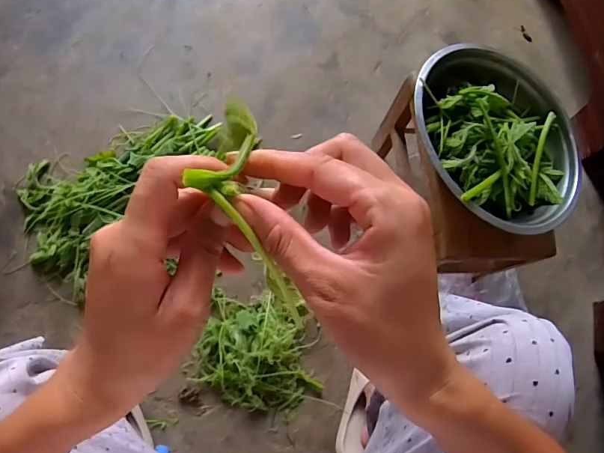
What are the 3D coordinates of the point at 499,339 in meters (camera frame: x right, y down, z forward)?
(0.163, 0.081, 0.339)

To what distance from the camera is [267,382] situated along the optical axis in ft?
2.526

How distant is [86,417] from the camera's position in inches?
8.03

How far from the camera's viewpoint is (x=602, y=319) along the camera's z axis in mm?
882

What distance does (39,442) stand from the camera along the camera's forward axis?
20.4cm

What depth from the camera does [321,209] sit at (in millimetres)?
239

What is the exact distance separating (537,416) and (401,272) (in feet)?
0.698

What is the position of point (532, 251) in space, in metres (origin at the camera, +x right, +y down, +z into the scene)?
(0.343, 0.021, 0.617)

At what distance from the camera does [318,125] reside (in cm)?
89.6

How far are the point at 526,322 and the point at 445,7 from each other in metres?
0.969

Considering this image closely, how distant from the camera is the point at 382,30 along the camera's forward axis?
0.994m

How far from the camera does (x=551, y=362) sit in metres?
0.309

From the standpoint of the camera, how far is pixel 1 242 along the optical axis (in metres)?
0.788

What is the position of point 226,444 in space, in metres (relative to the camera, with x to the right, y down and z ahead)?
(-0.123, 0.386, 0.748)
